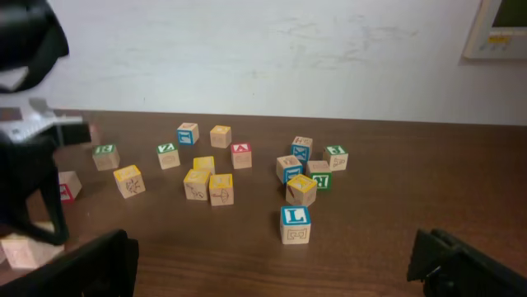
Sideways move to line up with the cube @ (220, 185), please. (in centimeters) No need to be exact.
6 centimeters left
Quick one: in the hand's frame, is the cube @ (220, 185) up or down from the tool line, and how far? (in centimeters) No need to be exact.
12 centimeters down
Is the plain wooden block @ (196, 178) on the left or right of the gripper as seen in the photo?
left
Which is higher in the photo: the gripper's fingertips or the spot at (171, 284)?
the gripper's fingertips
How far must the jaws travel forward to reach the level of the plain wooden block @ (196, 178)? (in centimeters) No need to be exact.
around 24 centimeters
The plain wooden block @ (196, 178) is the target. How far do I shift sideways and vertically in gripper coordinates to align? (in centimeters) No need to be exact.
9 centimeters left, then 12 centimeters down
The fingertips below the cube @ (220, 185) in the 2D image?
yes
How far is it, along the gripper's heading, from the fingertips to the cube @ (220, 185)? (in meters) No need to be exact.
around 0.23 meters
